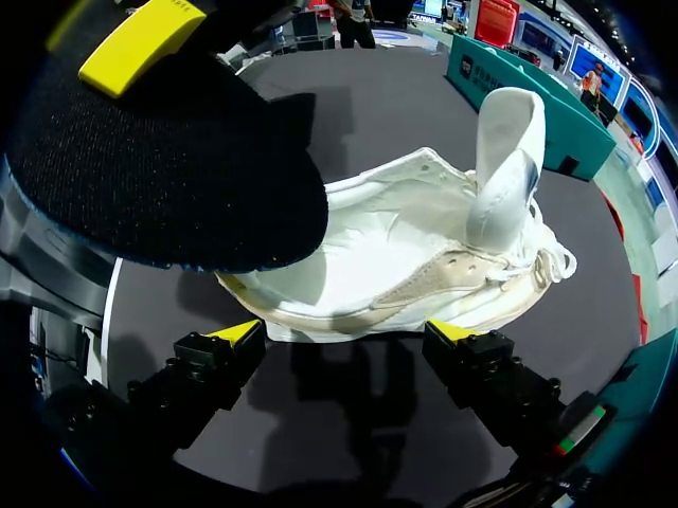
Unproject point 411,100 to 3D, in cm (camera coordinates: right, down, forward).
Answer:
(12.9, -27.4, 35.1)

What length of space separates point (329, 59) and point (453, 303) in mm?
711

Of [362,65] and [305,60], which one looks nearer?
[362,65]

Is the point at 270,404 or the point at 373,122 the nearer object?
the point at 270,404

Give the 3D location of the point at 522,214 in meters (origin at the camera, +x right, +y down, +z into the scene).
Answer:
(0.069, -0.011, 0.066)

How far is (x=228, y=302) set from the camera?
0.622 ft

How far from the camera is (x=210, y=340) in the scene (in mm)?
69

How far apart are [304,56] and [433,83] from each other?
0.443 meters

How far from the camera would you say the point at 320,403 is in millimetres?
147

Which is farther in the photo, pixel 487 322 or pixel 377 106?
pixel 377 106

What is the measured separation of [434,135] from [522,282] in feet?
0.830

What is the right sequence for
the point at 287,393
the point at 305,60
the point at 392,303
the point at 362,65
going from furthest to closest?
the point at 305,60
the point at 362,65
the point at 287,393
the point at 392,303

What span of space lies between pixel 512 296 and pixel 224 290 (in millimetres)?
250

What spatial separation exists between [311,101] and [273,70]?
0.314 metres

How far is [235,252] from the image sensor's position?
59 millimetres

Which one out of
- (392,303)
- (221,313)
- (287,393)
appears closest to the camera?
(392,303)

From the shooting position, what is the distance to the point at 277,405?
5.72 inches

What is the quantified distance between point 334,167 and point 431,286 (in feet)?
0.687

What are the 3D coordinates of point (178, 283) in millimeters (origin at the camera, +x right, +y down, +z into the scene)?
(-186, 44, 200)

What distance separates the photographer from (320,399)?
0.148 m

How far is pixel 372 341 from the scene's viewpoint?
6.71 inches

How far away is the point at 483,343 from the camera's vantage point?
0.223 ft

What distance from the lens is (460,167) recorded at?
0.259m
